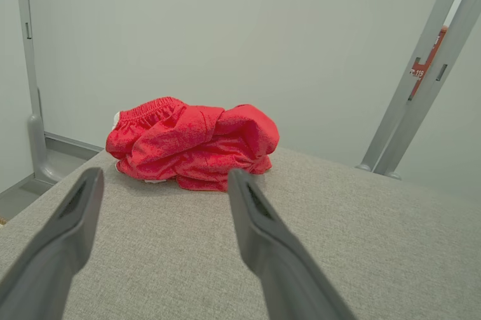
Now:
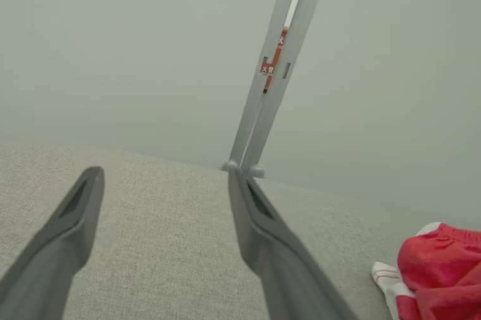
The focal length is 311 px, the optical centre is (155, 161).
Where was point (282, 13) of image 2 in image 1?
[442, 11]
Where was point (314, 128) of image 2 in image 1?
[469, 136]
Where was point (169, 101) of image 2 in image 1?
[304, 99]
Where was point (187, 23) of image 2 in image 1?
[332, 23]
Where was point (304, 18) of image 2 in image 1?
[470, 14]
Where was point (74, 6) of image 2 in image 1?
[221, 9]
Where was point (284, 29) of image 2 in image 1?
[443, 28]
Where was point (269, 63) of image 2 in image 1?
[421, 65]
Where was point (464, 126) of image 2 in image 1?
out of view
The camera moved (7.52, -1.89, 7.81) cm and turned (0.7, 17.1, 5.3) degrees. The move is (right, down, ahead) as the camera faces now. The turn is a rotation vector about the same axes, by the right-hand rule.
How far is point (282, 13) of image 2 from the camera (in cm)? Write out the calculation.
Match in image 1: (442, 11)
Lens distortion: too large to triangulate
Estimated depth ≈ 63.9 cm
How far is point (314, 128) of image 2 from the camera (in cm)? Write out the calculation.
Match in image 1: (469, 136)
Lens distortion: too large to triangulate
Estimated depth ≈ 74.0 cm
